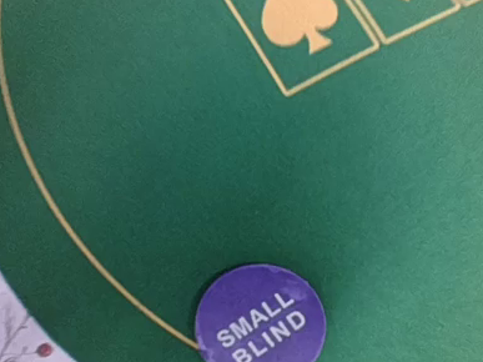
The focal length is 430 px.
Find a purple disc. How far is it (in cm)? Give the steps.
Position in the image: (261, 320)
Endpoints: (196, 327), (325, 327)
Size in pixels = 325 - 196 = 129 px
Real size ~ 4.6 cm
Depth = focal length * real size / size in pixels = 430 * 4.6 / 129 = 15.3 cm
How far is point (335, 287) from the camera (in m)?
0.153
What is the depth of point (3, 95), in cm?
13.8
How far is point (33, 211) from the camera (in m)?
0.140
